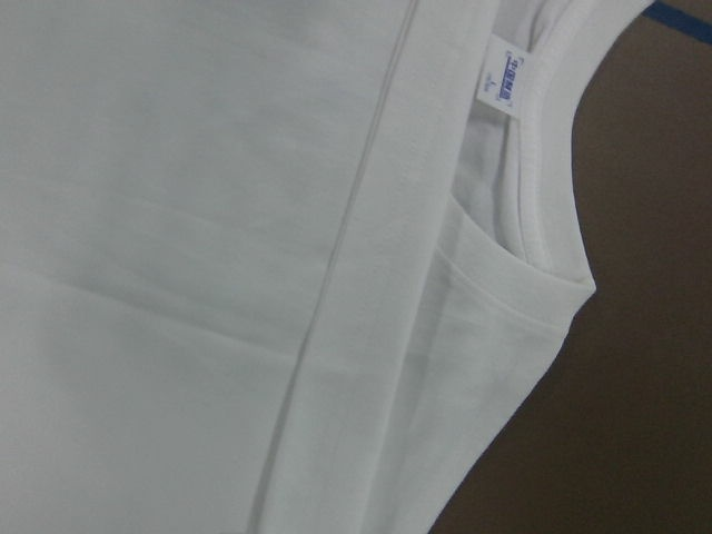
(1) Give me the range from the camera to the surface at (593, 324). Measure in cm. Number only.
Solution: 23.3
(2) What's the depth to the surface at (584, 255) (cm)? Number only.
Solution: 23.1
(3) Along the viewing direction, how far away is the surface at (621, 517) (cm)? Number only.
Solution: 23.0
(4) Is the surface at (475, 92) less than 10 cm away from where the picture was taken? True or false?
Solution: false
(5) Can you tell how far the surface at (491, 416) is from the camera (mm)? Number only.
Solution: 221
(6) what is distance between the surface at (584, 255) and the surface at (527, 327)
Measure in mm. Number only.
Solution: 43
